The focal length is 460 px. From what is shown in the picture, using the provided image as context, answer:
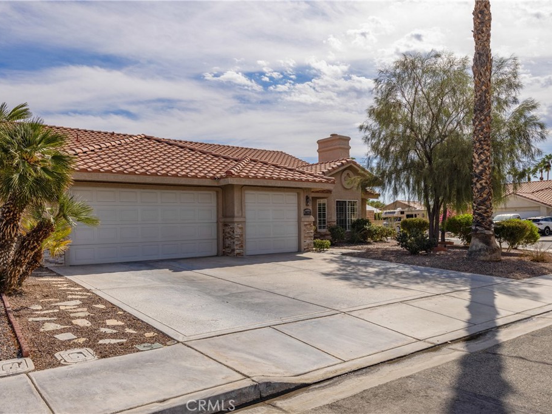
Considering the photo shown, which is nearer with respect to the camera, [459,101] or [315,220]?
[459,101]

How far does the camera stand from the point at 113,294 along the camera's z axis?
902cm

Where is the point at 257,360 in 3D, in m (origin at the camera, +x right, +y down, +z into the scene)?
(-0.23, 1.90, 5.73)

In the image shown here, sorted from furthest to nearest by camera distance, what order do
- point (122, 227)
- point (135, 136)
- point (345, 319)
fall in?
point (135, 136) → point (122, 227) → point (345, 319)

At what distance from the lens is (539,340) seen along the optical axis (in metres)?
7.01

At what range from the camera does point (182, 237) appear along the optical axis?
599 inches

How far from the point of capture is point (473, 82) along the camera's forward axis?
17.1 meters

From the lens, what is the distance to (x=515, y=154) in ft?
59.5

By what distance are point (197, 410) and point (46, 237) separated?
556cm

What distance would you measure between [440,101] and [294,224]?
788 centimetres

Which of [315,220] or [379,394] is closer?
[379,394]

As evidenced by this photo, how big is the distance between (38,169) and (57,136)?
82 centimetres

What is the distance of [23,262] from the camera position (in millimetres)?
8335

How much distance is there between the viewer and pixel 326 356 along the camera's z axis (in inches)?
237

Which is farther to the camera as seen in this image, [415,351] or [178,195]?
[178,195]

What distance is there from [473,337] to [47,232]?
755 cm

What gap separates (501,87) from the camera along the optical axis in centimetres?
1835

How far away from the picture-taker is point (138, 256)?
1423 cm

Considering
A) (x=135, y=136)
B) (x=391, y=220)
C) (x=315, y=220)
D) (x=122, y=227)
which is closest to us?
(x=122, y=227)

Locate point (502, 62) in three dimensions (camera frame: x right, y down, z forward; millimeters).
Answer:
(8887, -5686, 18380)

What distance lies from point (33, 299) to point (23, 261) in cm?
75

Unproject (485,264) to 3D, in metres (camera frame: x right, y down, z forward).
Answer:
(6.50, 1.78, 14.52)

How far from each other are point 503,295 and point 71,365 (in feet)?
29.1
